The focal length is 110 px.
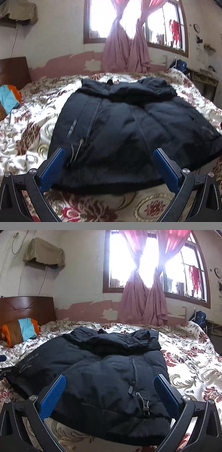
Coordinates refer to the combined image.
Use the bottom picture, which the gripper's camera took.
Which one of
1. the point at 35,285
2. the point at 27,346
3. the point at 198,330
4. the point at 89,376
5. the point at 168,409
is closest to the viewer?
the point at 168,409

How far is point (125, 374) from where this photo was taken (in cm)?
21.8

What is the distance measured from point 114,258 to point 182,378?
1.725 m

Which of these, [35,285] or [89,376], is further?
[35,285]

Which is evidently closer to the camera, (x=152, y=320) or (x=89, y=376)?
(x=89, y=376)

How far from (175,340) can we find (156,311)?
0.532m

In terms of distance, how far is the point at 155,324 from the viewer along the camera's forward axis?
1.319 meters

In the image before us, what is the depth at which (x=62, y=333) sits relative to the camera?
1.141m

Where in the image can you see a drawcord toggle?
[145, 407]

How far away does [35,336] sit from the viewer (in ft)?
3.103

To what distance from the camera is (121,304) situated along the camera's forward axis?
139.2 cm

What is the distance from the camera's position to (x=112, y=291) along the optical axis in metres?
1.411

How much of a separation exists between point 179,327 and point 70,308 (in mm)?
1646

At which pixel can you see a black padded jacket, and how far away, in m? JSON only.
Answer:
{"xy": [108, 366], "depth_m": 0.237}

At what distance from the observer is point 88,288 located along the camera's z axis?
146.6 cm

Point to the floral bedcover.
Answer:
(202, 366)

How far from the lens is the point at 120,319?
145.8 centimetres

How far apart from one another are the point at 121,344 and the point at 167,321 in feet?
4.021

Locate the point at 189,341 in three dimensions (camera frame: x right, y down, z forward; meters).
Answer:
(0.846, -0.003, 0.907)

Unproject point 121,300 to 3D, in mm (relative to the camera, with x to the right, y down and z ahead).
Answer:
(145, -550, 1384)
